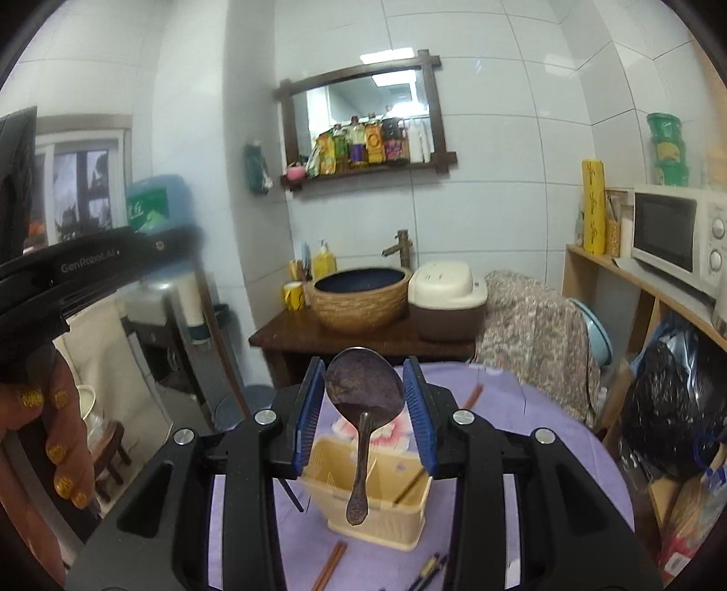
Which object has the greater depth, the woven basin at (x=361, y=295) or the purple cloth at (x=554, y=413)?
The woven basin
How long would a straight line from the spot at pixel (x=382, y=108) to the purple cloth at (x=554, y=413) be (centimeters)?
123.7 centimeters
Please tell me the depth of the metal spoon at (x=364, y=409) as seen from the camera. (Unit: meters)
0.113 meters
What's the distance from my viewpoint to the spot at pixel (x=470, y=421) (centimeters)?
7.5 centimeters
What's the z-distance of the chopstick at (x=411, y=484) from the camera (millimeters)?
264 millimeters
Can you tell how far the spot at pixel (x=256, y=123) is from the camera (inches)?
38.6 inches
